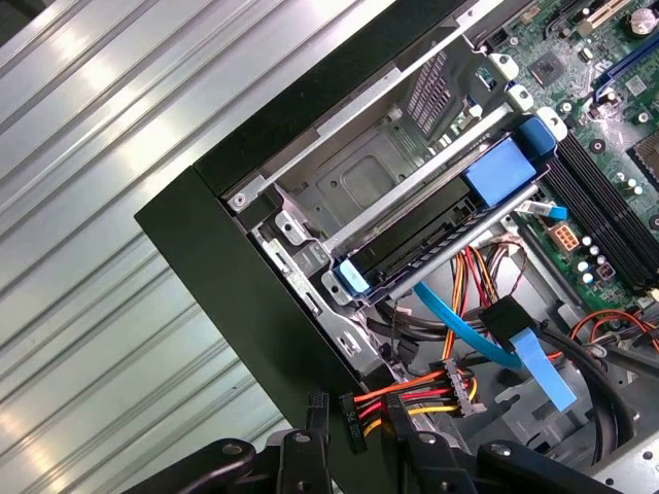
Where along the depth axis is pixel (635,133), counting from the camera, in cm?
roughly 31.5 cm
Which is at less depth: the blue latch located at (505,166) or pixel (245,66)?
the blue latch located at (505,166)
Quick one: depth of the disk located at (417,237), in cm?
roughly 19.1 cm
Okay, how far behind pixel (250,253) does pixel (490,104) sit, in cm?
roughly 2.8 cm
